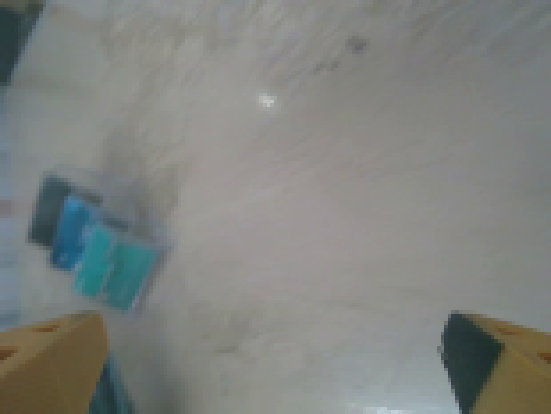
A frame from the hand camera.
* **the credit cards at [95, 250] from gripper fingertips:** 10.2 inches.
